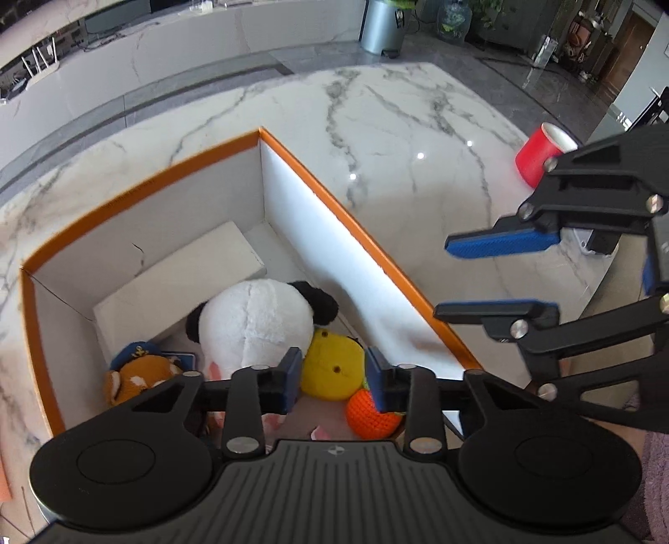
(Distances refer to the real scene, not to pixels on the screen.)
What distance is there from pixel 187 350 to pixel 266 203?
0.485 ft

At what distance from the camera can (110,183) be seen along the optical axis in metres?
0.31

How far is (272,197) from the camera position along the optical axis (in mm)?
256

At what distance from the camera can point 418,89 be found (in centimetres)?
49.8

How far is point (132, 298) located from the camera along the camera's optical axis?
0.22m

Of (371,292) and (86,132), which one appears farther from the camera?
(86,132)

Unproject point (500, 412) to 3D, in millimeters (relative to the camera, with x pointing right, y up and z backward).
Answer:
(42, -34, -67)

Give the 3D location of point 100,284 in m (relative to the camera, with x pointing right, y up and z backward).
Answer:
(-0.196, -0.004, -0.208)

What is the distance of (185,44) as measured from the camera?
105.2 cm

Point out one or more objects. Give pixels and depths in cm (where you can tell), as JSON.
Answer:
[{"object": "yellow plush toy", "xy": [333, 368], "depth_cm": 22.9}, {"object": "flat white box", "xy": [179, 283], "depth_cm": 23.3}, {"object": "red paper cup", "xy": [540, 154]}, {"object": "blue cap", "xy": [128, 353], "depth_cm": 18.4}, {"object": "orange-rimmed cardboard box", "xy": [137, 184]}, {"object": "orange crocheted ball", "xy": [367, 413]}]

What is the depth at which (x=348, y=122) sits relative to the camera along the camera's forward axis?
41.0 cm

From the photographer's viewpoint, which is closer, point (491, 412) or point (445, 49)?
point (491, 412)

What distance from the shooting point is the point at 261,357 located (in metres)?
0.18

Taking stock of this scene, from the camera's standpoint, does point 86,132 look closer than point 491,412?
No

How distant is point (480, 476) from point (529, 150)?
19.09 inches

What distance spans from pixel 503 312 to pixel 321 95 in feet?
1.51

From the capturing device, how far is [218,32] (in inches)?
42.98

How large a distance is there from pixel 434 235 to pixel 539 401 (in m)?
0.28
